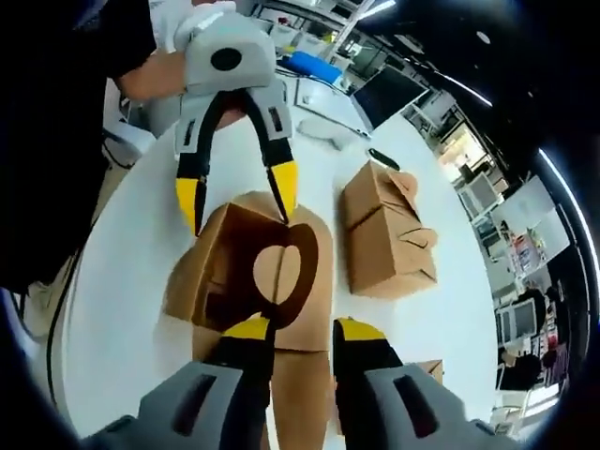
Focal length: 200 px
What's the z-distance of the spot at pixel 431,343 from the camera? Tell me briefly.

26.8 cm from the camera.

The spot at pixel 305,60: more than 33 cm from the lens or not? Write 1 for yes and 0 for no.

1

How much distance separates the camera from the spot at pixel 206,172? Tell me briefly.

15.9 cm, roughly.

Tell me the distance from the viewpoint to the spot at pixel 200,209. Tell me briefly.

Roughly 15.2 cm.

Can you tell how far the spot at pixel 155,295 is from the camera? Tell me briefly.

Around 15.0 cm.

